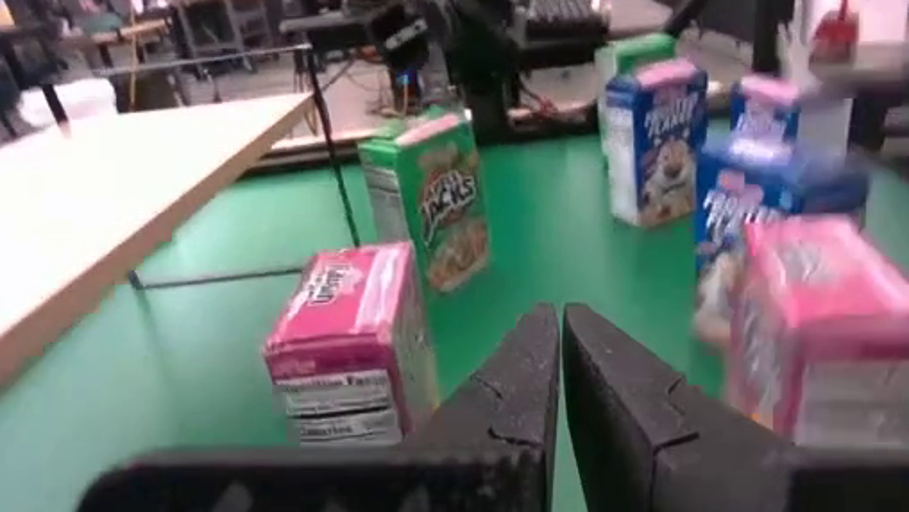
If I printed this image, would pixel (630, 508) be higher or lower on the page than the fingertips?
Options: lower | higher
lower
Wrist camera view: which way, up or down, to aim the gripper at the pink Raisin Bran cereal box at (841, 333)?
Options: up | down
down
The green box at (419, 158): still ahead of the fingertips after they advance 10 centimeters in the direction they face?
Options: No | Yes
Yes
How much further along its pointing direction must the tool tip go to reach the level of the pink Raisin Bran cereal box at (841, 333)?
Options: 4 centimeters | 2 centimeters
4 centimeters
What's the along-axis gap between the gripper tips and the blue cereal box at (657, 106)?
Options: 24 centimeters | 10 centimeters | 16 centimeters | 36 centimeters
36 centimeters
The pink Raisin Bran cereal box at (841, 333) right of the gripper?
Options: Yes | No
Yes
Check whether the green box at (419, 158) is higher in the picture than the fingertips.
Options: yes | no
yes
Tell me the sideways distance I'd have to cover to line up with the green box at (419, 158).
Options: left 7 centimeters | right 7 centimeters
left 7 centimeters
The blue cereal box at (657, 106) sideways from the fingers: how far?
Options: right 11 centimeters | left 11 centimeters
right 11 centimeters
